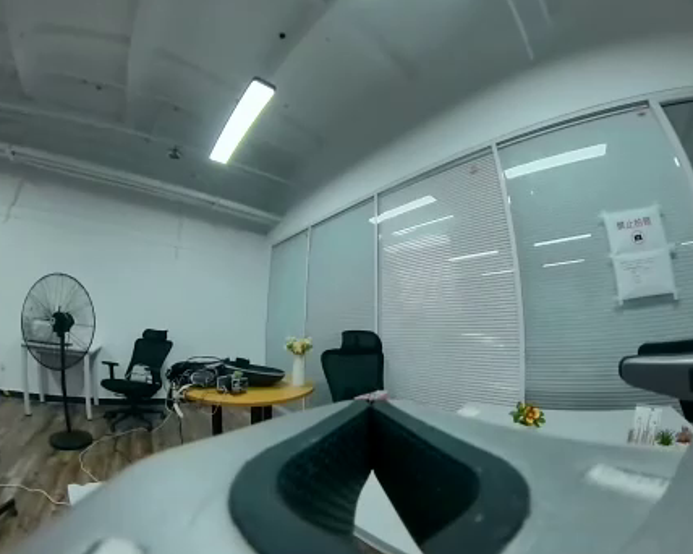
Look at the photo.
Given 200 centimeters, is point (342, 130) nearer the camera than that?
no
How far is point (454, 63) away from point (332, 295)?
2418 millimeters
